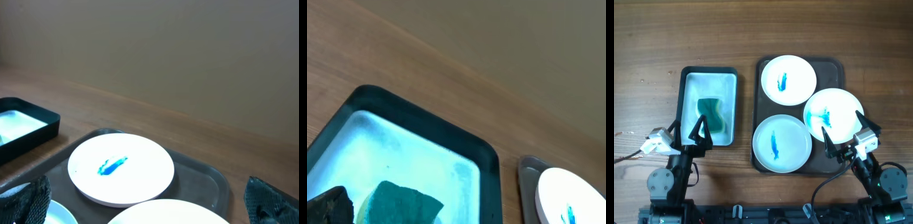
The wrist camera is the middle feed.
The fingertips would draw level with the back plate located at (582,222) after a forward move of 8.9 inches.
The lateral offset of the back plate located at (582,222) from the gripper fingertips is 5.4 inches right.
